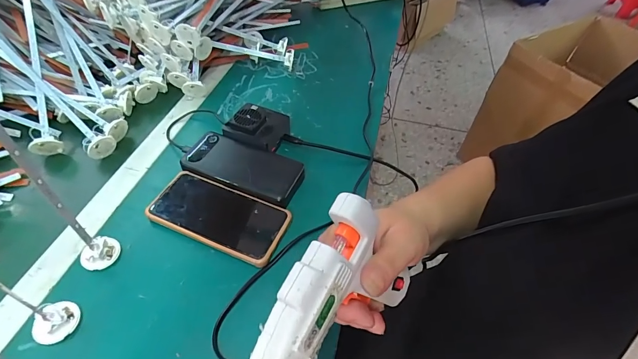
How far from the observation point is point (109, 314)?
13.43 inches

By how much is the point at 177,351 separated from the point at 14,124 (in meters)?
0.42

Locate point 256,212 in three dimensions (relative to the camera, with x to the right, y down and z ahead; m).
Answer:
(-0.077, 0.041, 0.417)

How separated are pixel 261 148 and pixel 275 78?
205 millimetres

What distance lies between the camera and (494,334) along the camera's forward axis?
456 mm

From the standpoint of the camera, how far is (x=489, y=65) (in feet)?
6.51

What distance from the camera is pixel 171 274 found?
374 millimetres

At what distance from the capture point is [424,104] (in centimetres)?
173.9

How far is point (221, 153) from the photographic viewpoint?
46.2 centimetres

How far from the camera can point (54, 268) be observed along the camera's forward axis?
1.204 feet

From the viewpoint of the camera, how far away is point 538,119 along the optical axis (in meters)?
1.07

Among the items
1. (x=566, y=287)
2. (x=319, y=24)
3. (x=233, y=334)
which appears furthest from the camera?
(x=319, y=24)

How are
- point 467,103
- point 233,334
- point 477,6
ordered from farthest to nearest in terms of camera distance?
point 477,6, point 467,103, point 233,334

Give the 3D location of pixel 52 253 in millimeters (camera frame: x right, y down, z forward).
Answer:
(-298, 83, 378)

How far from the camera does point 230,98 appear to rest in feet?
1.90

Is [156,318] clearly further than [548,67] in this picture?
No

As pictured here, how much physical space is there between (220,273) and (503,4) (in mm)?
2713

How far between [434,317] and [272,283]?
0.26 m

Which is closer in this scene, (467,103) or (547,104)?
(547,104)

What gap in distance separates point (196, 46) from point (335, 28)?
34.3 cm

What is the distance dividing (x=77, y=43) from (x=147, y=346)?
492 millimetres

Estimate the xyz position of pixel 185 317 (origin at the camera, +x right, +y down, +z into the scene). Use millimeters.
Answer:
(-136, 141, 347)
